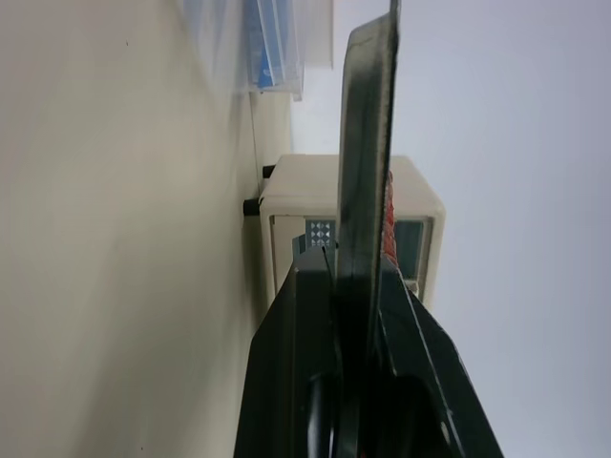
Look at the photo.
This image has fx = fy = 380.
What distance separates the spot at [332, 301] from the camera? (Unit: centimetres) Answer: About 6.6 centimetres
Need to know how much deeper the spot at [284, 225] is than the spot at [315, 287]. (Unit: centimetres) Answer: About 17.2 centimetres
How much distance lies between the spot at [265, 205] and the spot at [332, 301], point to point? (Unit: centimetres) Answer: About 18.0 centimetres
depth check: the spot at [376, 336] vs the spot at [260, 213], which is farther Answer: The spot at [260, 213]
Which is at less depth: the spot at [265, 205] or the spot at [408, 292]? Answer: The spot at [408, 292]
